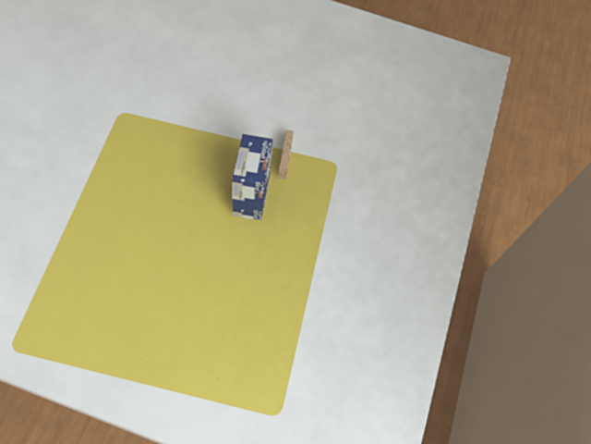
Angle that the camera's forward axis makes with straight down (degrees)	28
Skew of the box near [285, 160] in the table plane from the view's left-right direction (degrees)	82
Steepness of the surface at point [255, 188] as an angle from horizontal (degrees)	90
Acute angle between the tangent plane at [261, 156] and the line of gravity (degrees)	90
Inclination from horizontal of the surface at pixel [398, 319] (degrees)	0
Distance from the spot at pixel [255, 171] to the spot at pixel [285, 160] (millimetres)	96
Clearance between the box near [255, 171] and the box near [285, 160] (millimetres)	11
